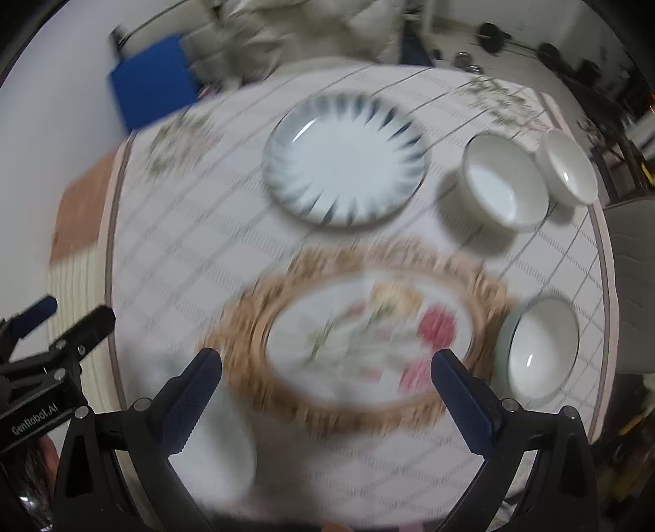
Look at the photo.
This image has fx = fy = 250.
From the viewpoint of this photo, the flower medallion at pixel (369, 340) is 0.234 meters away.
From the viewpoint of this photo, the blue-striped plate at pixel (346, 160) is 0.255 meters away.
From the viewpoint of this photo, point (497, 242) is 0.221 meters away.
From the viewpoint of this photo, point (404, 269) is 0.235 meters away.
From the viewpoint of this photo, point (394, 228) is 0.240 meters away.
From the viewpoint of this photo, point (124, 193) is 0.317 meters away.
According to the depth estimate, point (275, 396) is 0.243 meters from the camera.
